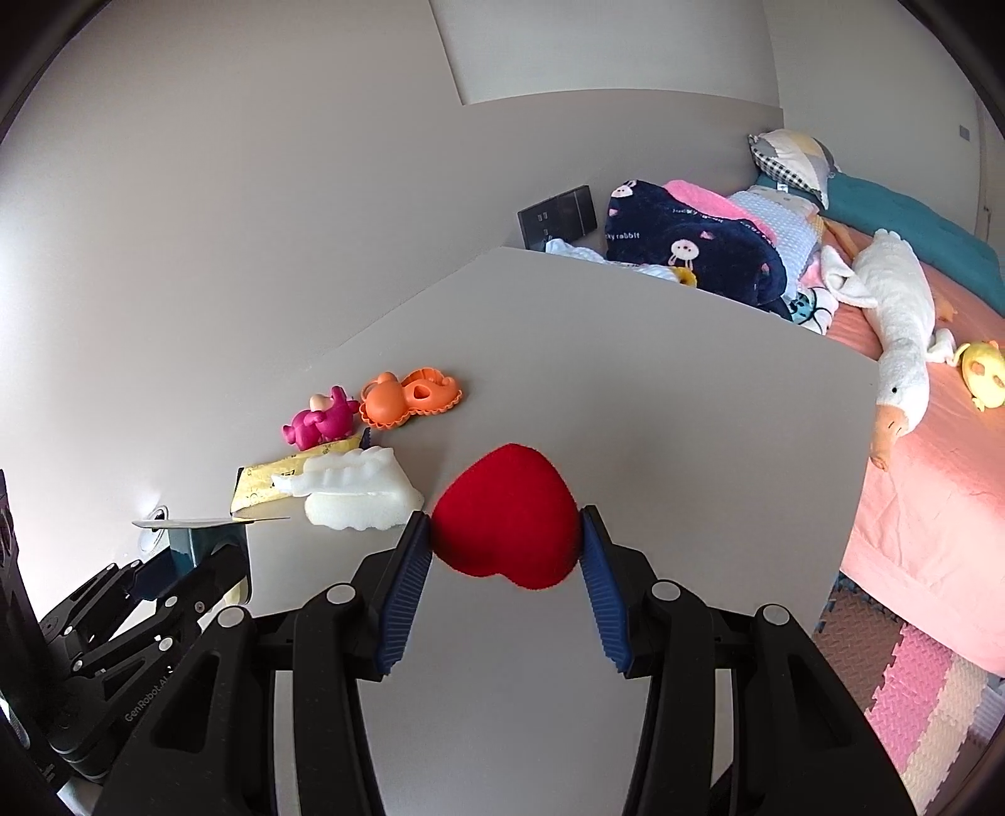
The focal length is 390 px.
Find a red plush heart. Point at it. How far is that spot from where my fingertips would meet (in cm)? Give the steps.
Where the fingertips would meet: pixel (507, 529), depth ≈ 12.9 cm
Red plush heart: pixel (507, 516), depth ≈ 10.7 cm
Ahead = object depth - fingertip depth = 10.7 - 12.9 = -2.2 cm
Right of the fingertips ≈ 0.0 cm
Down from the fingertips ≈ -1.0 cm
Straight-line distance = √(ahead² + right² + down²) = √((-2.2)² + 0.0² + (-1.0)²) = 2.4 cm
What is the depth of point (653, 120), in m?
0.592
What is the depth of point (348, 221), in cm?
35.2
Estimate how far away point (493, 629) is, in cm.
17.3
